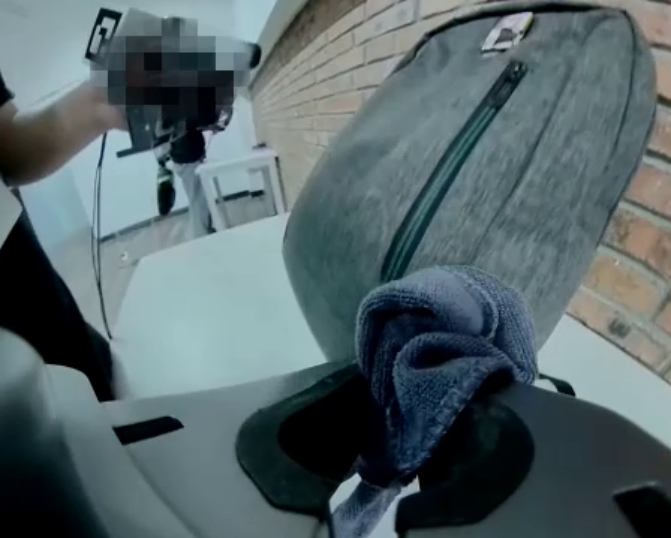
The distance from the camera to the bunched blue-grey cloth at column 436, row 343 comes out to 7.3 cm.
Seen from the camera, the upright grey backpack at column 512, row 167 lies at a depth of 7.9 cm.
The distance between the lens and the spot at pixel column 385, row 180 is 12.6 cm.
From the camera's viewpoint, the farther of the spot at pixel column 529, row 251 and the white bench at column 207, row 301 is the white bench at column 207, row 301.
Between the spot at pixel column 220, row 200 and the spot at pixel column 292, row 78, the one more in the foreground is the spot at pixel column 292, row 78.
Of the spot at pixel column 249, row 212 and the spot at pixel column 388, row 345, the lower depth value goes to the spot at pixel column 388, row 345.
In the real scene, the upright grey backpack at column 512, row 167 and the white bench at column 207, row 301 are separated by 39.9 cm, point to point.
